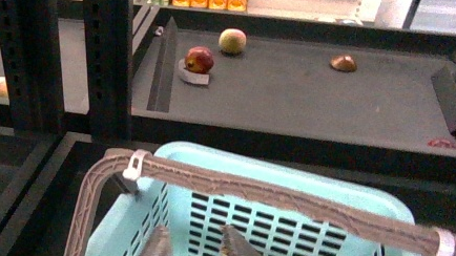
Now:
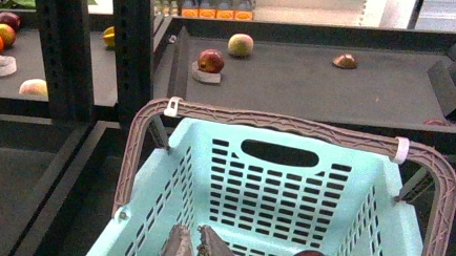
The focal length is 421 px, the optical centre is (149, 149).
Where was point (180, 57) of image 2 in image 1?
[166, 53]
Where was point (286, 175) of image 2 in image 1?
[278, 219]
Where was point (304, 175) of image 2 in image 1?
[299, 221]
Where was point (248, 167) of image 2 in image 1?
[234, 206]
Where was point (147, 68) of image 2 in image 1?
[124, 73]
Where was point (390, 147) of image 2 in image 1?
[427, 245]
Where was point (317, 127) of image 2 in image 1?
[327, 209]
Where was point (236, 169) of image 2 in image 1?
[220, 208]
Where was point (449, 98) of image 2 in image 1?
[455, 111]
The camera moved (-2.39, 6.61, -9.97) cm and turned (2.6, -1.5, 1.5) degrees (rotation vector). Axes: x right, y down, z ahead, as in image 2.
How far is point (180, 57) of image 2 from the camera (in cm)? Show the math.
Match in image 1: (166, 53)
Lens distortion: small
Corrected for the turn = (166, 53) rotated by (-2.6, 1.5, -1.5) degrees = (175, 72)
Parallax in y = 72 - 57 = 15 px
Pixels from centre = 72 - 149 = -77 px
Depth = (focal length * move down - pixels from centre * move ahead) / parallax = (421 * 6.61 - (-77) * (-9.97)) / 15 = (2782.81 - 767.69) / 15 = 2015.12 / 15 = 134.3 cm
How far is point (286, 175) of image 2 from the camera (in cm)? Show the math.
Match in image 1: (278, 219)
Lens distortion: small
Corrected for the turn = (278, 219) rotated by (-2.6, 1.5, -1.5) degrees = (293, 236)
Parallax in y = 236 - 175 = 61 px
Pixels from centre = 236 - 149 = 87 px
Depth = (focal length * move down - pixels from centre * move ahead) / parallax = (421 * 6.61 - 87 * (-9.97)) / 61 = (2782.81 - (-867.39)) / 61 = 3650.2 / 61 = 59.8 cm
